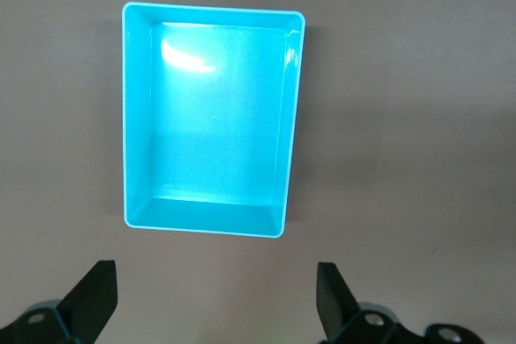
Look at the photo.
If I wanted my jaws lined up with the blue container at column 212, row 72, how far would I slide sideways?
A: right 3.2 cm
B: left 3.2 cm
B
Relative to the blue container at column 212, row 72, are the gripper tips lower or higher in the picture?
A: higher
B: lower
B
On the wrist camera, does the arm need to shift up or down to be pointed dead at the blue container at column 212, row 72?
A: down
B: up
B
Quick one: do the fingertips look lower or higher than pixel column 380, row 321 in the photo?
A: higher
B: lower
A
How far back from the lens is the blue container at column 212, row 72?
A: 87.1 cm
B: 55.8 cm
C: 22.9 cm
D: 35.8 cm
B
